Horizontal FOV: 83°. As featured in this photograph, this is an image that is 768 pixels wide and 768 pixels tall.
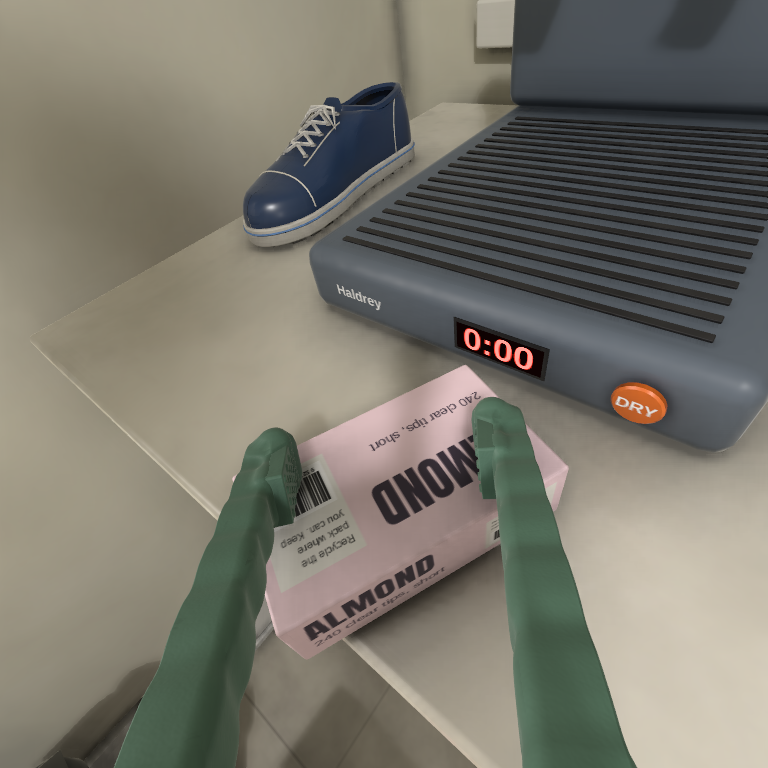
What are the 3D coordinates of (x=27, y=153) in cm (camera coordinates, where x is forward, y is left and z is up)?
(38.9, 32.3, 20.9)

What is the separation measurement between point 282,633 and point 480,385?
126mm

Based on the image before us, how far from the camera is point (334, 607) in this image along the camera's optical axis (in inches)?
5.66

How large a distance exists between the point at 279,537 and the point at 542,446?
108 mm

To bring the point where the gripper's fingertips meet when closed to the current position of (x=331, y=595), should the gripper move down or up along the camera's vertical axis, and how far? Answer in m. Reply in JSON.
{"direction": "down", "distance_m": 0.047}

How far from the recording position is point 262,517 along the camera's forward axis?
0.391 feet

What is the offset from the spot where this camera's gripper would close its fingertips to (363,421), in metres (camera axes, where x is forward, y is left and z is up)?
(0.022, 0.010, 0.007)

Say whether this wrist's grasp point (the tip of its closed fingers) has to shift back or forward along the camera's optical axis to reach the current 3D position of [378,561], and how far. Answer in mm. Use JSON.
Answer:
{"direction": "back", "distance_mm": 22}

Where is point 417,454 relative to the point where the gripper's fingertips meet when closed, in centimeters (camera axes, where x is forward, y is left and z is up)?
(0.6, -1.3, -0.6)

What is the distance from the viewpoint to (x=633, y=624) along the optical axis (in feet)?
0.509

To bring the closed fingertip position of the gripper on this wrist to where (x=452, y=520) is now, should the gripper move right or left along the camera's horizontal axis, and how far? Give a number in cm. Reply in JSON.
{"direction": "right", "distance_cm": 2.4}

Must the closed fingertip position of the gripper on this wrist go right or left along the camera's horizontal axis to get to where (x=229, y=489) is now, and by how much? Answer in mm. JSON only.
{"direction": "left", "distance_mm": 80}

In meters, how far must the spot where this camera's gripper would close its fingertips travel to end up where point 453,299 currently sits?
0.097

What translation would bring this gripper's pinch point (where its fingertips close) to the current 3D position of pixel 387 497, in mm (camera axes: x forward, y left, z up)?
(-6, -1, -20)

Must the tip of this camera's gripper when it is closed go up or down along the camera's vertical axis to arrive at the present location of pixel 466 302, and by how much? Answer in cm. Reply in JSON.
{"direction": "up", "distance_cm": 6.6}

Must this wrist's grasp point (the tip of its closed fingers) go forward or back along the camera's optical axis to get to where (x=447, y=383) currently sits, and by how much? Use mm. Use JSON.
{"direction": "forward", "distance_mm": 30}

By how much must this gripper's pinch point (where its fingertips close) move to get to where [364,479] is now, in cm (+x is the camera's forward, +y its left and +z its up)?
(0.1, 0.8, -1.5)

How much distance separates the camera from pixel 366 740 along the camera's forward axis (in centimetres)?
83.3

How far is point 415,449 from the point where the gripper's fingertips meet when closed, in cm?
1.5

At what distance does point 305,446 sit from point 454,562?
3.08 inches
